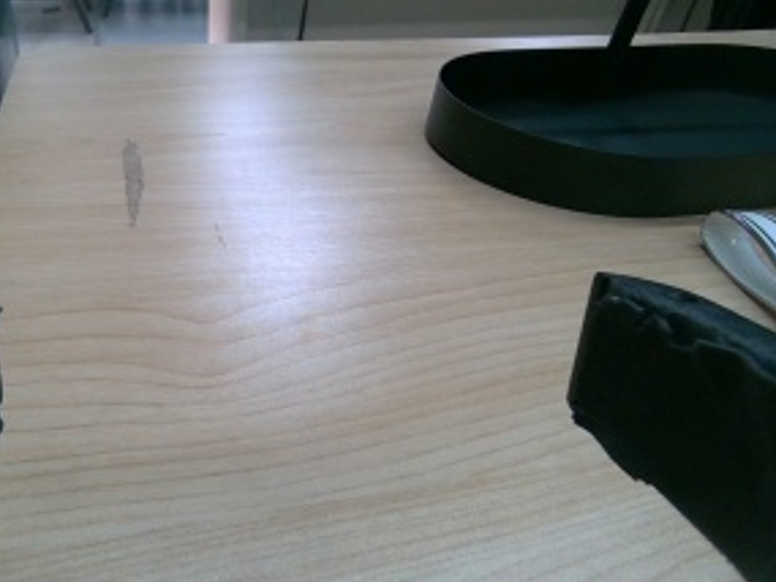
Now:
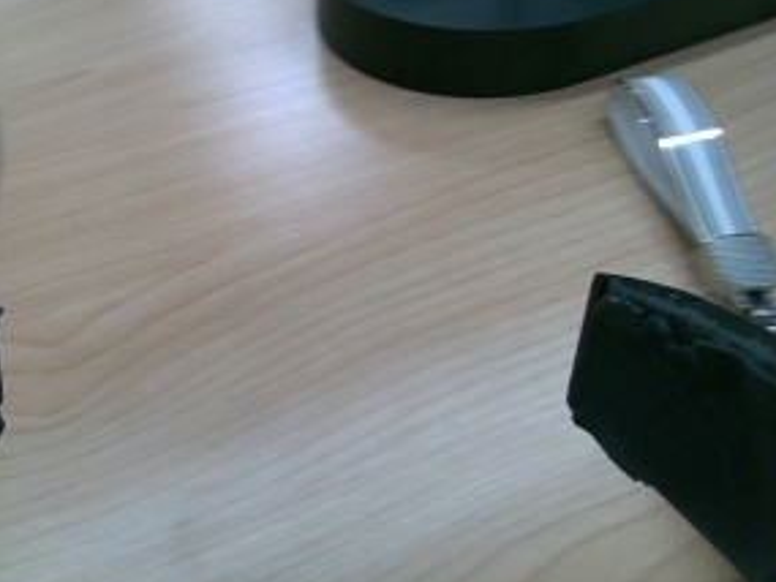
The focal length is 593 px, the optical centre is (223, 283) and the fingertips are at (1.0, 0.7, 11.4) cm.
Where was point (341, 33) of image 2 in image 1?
[451, 141]
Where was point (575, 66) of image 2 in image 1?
[670, 199]
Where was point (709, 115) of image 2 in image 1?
out of view
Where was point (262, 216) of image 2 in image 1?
[396, 260]
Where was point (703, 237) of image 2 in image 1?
out of view
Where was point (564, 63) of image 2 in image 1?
[662, 194]
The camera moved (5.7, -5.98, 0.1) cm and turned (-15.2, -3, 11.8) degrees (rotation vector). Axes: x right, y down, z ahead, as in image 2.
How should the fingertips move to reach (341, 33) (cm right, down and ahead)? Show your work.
Match in image 1: (451, 141)
Lens distortion: small
Corrected for the turn = (451, 141) rotated by (15.2, 3, -11.8) degrees = (461, -102)
Parallax in y = -102 - 33 = -135 px
Pixels from centre = -102 - 283 = -385 px
Depth = (focal length * move down - pixels from centre * move ahead) / parallax = (593 * (-5.98) - (-385) * 0.1) / (-135) = (-3546.14 - (-38.5)) / (-135) = -3507.64 / (-135) = 26.0 cm
Right of the camera = (x - centre x) * depth / focal length = (341 - 223) * 26.0 / 593 = 5.2 cm
Down from the camera = (y - centre y) * depth / focal length = (33 - 283) * 26.0 / 593 = -11.0 cm
From the fingertips = (right, down, depth) - fingertips = (5.2, -11.0, 26.0) - (1.0, 0.7, 11.4) = (4.2, -11.7, 14.6) cm
Would the fingertips close on that exact spot? no
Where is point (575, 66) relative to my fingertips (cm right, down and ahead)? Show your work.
Match in image 1: (670, 199)
Lens distortion: small
Corrected for the turn = (670, 199) rotated by (15.2, 3, -11.8) degrees = (723, -90)
Parallax in y = -90 - 66 = -156 px
Pixels from centre = -90 - 283 = -373 px
Depth = (focal length * move down - pixels from centre * move ahead) / parallax = (593 * (-5.98) - (-373) * 0.1) / (-156) = (-3546.14 - (-37.3)) / (-156) = -3508.84 / (-156) = 22.5 cm
Right of the camera ≈ 13.5 cm
Down from the camera ≈ -8.3 cm
From the fingertips = (right, down, depth) - fingertips = (13.5, -8.3, 22.5) - (1.0, 0.7, 11.4) = (12.5, -9.0, 11.1) cm
Would the fingertips close on that exact spot? no
